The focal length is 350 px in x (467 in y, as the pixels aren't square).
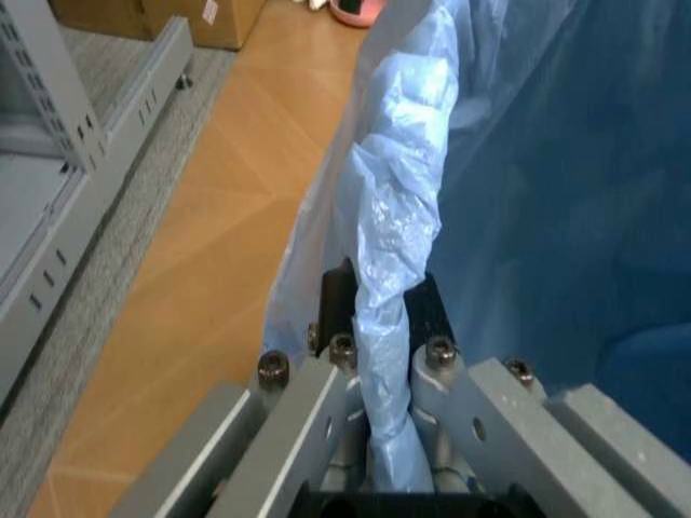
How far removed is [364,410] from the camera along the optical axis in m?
0.10

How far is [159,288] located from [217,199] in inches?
6.95

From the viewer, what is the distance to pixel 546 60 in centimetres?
16.8

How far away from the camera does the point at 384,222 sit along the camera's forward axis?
10.0 cm

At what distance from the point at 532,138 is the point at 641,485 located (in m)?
0.17

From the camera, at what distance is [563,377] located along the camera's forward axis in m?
0.24

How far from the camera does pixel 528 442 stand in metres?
0.06

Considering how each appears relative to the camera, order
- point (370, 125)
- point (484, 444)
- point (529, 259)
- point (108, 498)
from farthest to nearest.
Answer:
point (108, 498) > point (529, 259) > point (370, 125) > point (484, 444)

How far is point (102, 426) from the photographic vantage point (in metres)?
0.46

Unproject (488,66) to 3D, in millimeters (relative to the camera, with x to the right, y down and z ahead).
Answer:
(67, -67, 159)

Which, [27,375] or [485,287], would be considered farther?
[27,375]

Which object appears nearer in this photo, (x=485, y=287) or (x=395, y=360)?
(x=395, y=360)

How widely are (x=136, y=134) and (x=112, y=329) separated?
31.5cm

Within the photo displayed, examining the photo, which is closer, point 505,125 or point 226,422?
point 226,422

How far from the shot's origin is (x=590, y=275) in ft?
0.71

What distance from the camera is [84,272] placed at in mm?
574

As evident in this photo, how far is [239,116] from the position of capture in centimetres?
82.2

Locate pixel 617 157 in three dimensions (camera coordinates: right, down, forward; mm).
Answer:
(148, -41, 184)

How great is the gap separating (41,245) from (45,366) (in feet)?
0.43

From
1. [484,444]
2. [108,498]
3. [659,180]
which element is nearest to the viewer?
[484,444]

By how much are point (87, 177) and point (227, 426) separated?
25.15 inches

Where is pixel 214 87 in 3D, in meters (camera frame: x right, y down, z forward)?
(-0.328, -0.329, 0.878)

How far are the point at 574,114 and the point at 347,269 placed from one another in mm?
153
